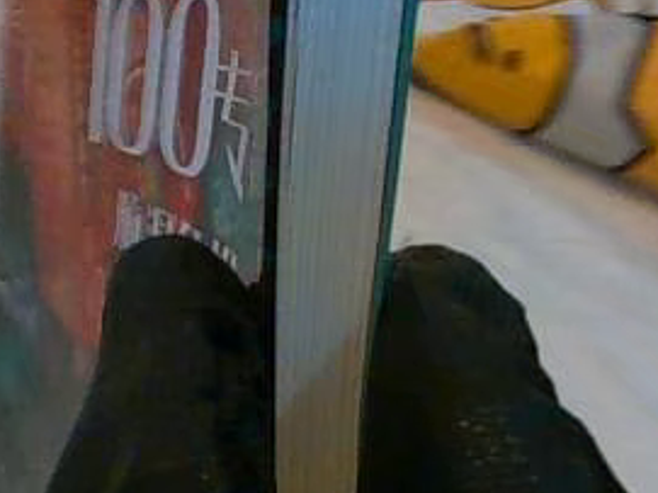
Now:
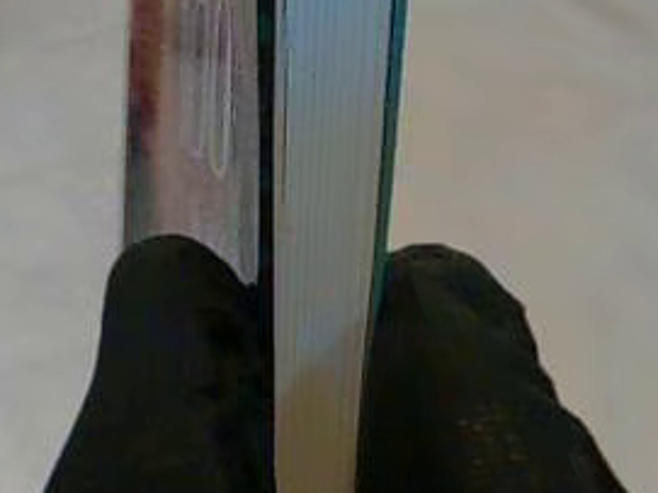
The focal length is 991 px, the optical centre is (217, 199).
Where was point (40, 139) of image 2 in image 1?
out of view
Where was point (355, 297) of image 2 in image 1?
moved
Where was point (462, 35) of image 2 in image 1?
out of view
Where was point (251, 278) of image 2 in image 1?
on the gripper
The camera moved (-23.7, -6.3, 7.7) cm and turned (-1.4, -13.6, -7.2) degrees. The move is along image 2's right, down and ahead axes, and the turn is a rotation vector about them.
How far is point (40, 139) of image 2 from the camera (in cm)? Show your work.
Match in image 1: out of view, so can't triangulate
Estimated depth ~ 44.7 cm
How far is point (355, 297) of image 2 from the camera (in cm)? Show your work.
Match in image 1: it moved, so can't triangulate
Estimated depth ~ 7.3 cm
